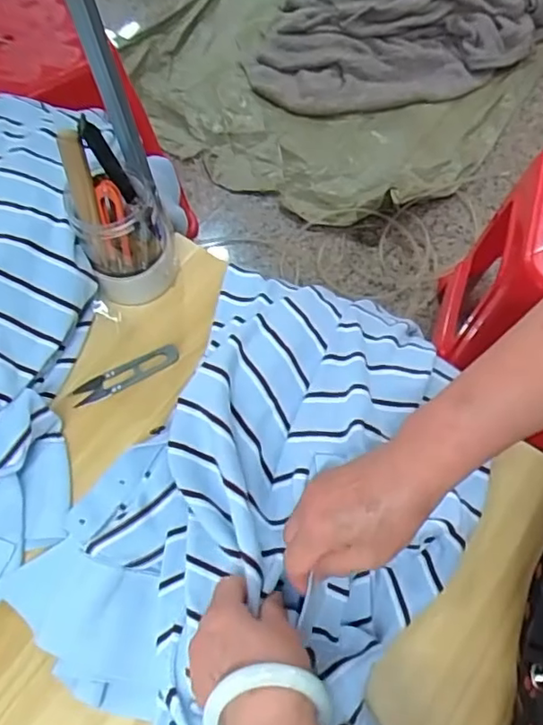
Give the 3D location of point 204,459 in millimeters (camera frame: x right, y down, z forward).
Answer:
(-52, 75, 476)

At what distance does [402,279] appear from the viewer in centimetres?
145.1

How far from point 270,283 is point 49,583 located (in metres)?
0.318

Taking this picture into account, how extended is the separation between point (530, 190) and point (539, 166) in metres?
0.040

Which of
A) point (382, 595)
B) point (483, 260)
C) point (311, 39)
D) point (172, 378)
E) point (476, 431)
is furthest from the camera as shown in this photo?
point (311, 39)

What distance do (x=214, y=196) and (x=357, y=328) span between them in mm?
1121

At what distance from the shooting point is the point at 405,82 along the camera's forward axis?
1686 millimetres

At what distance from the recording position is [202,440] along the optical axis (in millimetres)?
481

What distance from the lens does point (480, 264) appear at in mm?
1358

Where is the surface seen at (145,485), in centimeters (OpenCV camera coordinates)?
(-10.2, 10.0, 49.8)

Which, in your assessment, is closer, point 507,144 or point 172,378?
point 172,378

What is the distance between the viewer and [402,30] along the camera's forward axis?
1.667 meters

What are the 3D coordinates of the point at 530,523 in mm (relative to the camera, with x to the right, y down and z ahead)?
(211, 131, 500)

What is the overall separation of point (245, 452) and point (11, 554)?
0.672 feet

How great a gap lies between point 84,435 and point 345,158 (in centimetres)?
124.1

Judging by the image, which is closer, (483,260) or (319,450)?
(319,450)

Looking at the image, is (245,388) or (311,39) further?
(311,39)

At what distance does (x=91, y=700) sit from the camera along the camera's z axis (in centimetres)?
44.5

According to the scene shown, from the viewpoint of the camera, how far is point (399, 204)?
4.749 ft

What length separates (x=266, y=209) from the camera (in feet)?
5.075

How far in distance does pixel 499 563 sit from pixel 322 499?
0.202 meters

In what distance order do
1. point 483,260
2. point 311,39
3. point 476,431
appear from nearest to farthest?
point 476,431, point 483,260, point 311,39

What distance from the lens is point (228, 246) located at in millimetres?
1483
